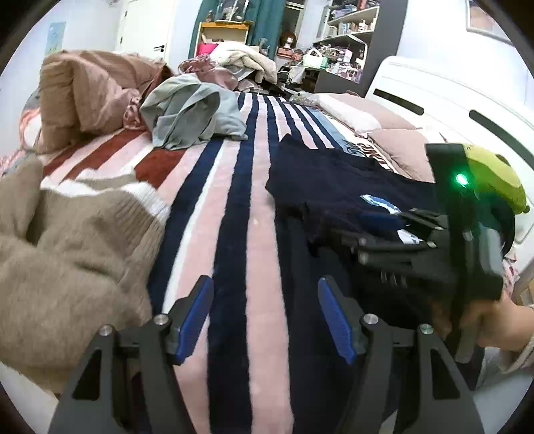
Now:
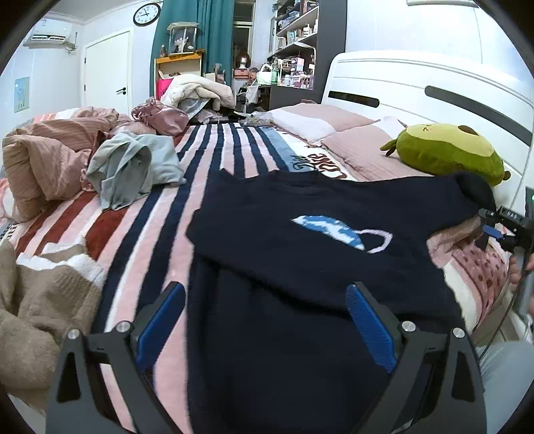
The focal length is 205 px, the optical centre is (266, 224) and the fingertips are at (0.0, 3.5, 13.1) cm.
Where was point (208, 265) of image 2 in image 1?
[300, 219]
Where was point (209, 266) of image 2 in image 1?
[301, 220]
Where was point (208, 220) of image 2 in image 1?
[286, 178]
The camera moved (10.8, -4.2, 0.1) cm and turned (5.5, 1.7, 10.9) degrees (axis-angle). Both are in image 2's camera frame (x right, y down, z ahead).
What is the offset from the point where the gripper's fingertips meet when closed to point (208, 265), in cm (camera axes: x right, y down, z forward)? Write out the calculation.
Same point in image 1: (300, 219)
Lens distortion: small
Corrected for the turn = (300, 219) rotated by (-5.5, -1.7, -10.9) degrees = (294, 233)
Shift in x = 294 − 208 = 86 px
Pixels from centre = 294 − 266 = 28 px
Depth = (focal length × move right − pixels from centre × move ahead) / shift = (205 × 10.8 − 28 × 0.1) / 86 = (2214 − 2.8) / 86 = 2211.2 / 86 = 25.7 cm
Right of the camera ≈ -7.5 cm
Down from the camera ≈ 5.4 cm
Offset = (right, down, depth) − fingertips = (-7.5, 5.4, 25.7) − (0.0, 3.5, 13.1) = (-7.5, 1.9, 12.6) cm
Would the fingertips close on that exact spot? no
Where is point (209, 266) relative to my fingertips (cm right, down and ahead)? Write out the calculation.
Same point in image 1: (301, 220)
Lens distortion: small
Corrected for the turn = (301, 220) rotated by (-5.5, -1.7, -10.9) degrees = (295, 234)
Shift in x = 295 − 209 = 86 px
Pixels from centre = 295 − 266 = 29 px
Depth = (focal length × move right − pixels from centre × move ahead) / shift = (205 × 10.8 − 29 × 0.1) / 86 = (2214 − 2.9) / 86 = 2211.1 / 86 = 25.7 cm
Right of the camera ≈ -7.5 cm
Down from the camera ≈ 5.4 cm
Offset = (right, down, depth) − fingertips = (-7.5, 5.4, 25.7) − (0.0, 3.5, 13.1) = (-7.5, 1.9, 12.6) cm
Would the fingertips close on that exact spot? no
